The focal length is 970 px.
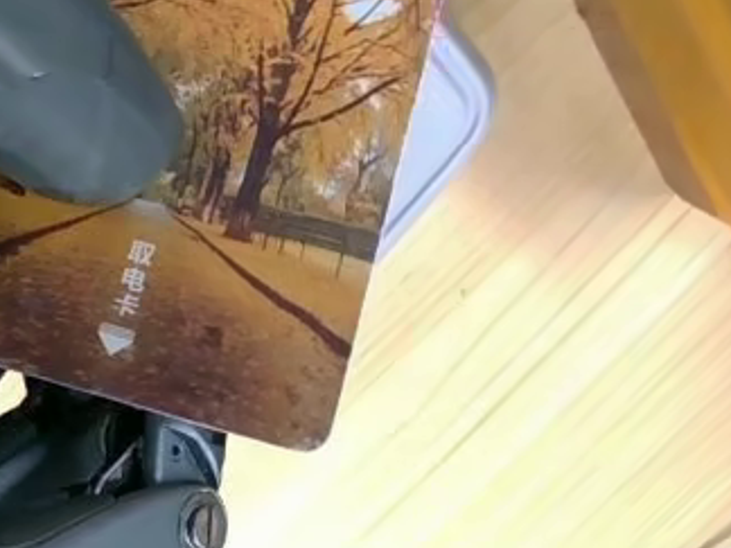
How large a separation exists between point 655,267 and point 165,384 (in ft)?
0.671

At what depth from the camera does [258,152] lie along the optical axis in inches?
5.14

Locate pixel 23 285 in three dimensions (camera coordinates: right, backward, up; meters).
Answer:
(-0.044, -0.120, -0.001)

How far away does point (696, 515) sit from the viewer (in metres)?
0.369

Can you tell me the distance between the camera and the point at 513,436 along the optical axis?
29.8 cm

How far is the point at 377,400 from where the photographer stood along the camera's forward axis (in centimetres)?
26.3

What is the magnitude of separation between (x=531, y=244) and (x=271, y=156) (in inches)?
5.82

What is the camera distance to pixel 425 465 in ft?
0.931

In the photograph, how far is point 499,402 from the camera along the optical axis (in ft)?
0.946

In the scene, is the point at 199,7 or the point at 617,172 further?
the point at 617,172

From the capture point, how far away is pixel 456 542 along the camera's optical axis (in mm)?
305

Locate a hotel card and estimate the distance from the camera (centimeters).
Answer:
(213, 111), 13.0 centimeters

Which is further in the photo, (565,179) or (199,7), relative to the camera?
(565,179)

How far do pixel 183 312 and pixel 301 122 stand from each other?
30mm

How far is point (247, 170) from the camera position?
130 mm

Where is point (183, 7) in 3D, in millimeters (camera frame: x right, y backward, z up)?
(-25, -131, 36)

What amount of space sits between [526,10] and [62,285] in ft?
0.500
